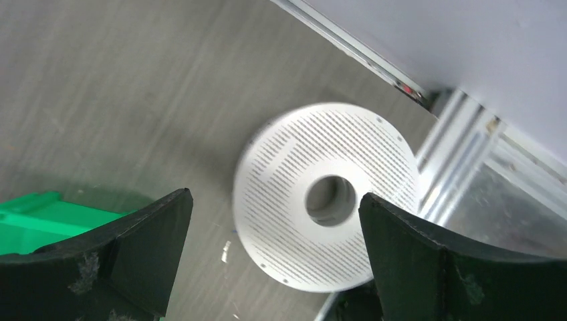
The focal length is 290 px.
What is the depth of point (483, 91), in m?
0.344
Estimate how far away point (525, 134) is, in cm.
38.6
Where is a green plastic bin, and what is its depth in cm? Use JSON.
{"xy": [42, 220], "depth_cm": 24.9}
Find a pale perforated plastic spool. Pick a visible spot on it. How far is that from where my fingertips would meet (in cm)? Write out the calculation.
Where the fingertips would meet: pixel (274, 199), depth ≈ 14.9 cm
Pale perforated plastic spool: pixel (329, 140), depth ≈ 28.8 cm
Forward = object depth − fingertip depth = 28.8 − 14.9 = 13.9 cm
Right of the fingertips ≈ 5.3 cm
Down from the fingertips ≈ -4.2 cm
Total distance = √(forward² + right² + down²) = √(13.9² + 5.3² + (-4.2)²) = 15.5 cm
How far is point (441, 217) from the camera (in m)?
0.391
